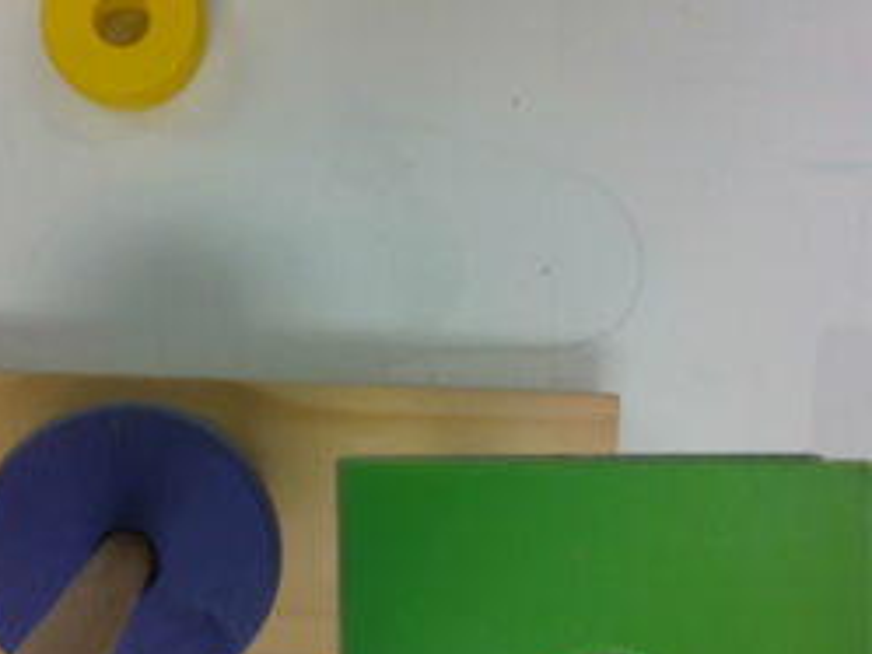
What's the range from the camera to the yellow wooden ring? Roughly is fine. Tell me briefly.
The yellow wooden ring sits 0.31 m from the camera.
